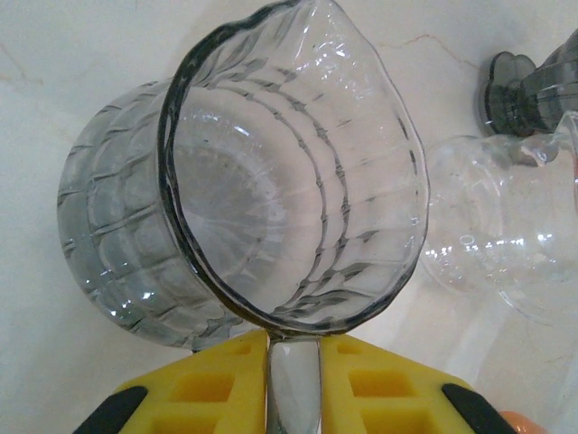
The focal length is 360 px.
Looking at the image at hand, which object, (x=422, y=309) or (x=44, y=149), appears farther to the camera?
(x=422, y=309)

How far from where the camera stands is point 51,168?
13.8cm

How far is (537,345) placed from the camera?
0.989 ft

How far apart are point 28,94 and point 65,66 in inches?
0.72

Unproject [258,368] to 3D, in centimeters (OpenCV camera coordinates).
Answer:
(-0.6, 3.0, 7.0)

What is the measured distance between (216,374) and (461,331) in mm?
235

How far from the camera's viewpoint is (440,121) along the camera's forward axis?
0.257 meters

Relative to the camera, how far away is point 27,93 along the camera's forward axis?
13.6cm

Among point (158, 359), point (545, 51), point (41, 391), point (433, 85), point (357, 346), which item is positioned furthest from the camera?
point (545, 51)

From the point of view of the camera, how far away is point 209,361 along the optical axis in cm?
7.3

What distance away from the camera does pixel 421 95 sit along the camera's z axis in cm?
24.8

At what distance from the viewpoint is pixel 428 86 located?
0.831 ft

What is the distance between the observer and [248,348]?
0.080 m

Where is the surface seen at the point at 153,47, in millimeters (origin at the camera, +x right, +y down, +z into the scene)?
(-62, -77, 160)

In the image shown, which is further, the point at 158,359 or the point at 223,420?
the point at 158,359

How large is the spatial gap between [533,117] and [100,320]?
307 mm

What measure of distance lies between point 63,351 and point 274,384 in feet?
0.359

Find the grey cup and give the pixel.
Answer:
[280, 180]
